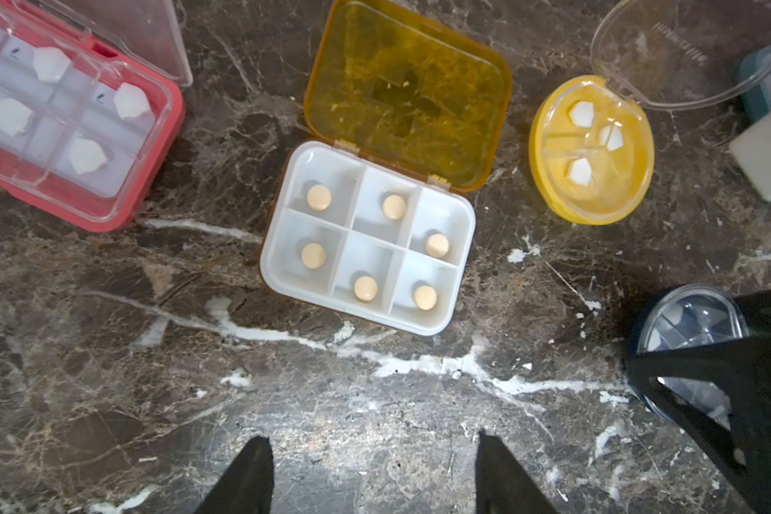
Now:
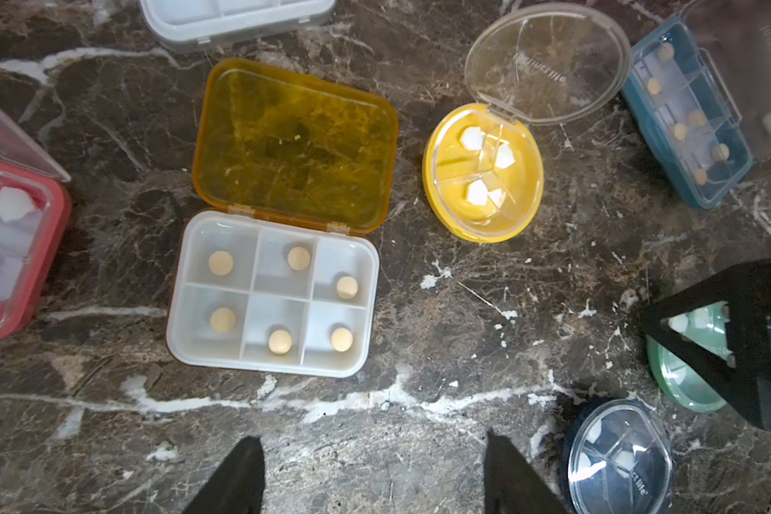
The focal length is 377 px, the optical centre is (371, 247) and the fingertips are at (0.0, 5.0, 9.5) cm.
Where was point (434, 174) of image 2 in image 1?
[541, 143]
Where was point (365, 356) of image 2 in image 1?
[449, 317]
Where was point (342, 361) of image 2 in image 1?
[425, 319]
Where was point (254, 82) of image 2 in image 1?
[371, 19]
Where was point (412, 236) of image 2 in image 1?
[506, 206]
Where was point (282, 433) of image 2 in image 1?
[353, 382]
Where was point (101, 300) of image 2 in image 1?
[198, 215]
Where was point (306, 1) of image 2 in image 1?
out of view
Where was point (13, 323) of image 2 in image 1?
[119, 219]
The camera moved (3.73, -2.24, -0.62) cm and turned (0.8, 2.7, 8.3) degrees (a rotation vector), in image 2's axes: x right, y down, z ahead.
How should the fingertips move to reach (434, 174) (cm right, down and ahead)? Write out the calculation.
Match in image 1: (541, 143)
Lens distortion: small
With the camera's turn undone = (541, 143) rotated by (-0.8, -2.7, -8.3) degrees = (504, 129)
Disparity in x = 504 - 434 = 70 px
Pixels from centre = 504 - 371 = 133 px
Depth = (focal length · move right - pixels from centre · move ahead) / disparity = (377 · 3.73 - 133 · (-0.62)) / 70 = (1406.21 - (-82.46)) / 70 = 1488.67 / 70 = 21.3 cm
Right of the camera ≈ 3.6 cm
Down from the camera ≈ -3.9 cm
Offset = (right, down, depth) - fingertips = (3.6, -3.9, 21.3) - (0.0, 5.0, 9.5) = (3.6, -8.9, 11.8) cm
Between the fingers? no
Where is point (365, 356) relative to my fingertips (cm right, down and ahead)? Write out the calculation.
Match in image 1: (449, 317)
Lens distortion: small
With the camera's turn undone = (449, 317) rotated by (-0.8, -2.7, -8.3) degrees = (440, 311)
Disparity in x = 440 - 365 = 75 px
Pixels from centre = 440 - 371 = 69 px
Depth = (focal length · move right - pixels from centre · move ahead) / disparity = (377 · 3.73 - 69 · (-0.62)) / 75 = (1406.21 - (-42.78)) / 75 = 1448.99 / 75 = 19.3 cm
Right of the camera ≈ -0.3 cm
Down from the camera ≈ 5.2 cm
Offset = (right, down, depth) - fingertips = (-0.3, 5.2, 19.3) - (0.0, 5.0, 9.5) = (-0.3, 0.2, 9.8) cm
Between the fingers? no
